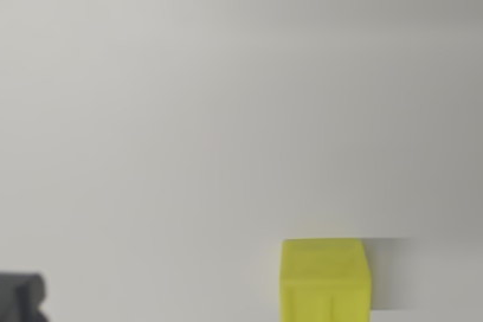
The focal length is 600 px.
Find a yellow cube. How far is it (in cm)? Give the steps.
Position in the image: (323, 271)
Edges: (281, 298), (369, 298)
Size in pixels = 369 - 281 = 88 px
Actual size: about 5.2 cm
Depth = focal length * actual size / size in pixels = 600 * 5.2 / 88 = 35.5 cm
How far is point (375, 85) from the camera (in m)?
0.371
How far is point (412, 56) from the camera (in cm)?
36.6
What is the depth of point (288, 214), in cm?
39.7
